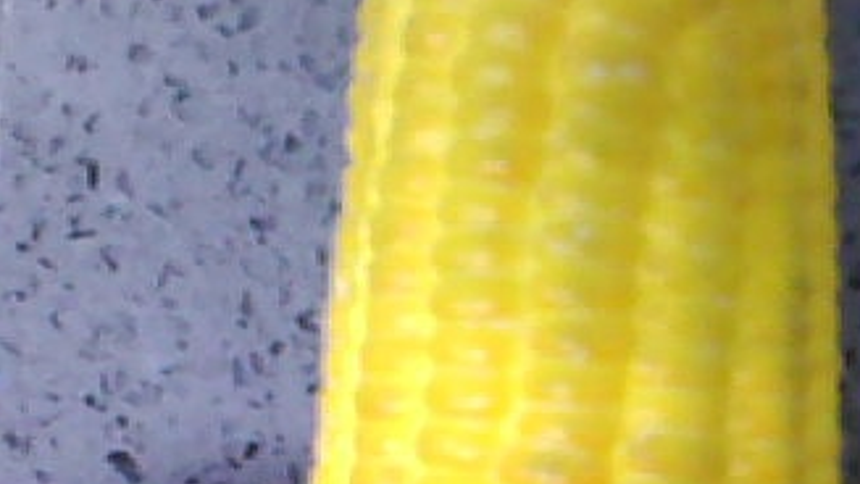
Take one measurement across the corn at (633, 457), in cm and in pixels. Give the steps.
True size ≈ 4.5 cm
Edge pixels: (319, 448), (837, 463)
Size in pixels = √((837 − 319)² + (463 − 448)²) = 518 px
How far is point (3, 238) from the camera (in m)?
0.147
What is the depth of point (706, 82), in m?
0.105
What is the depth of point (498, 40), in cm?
10.6
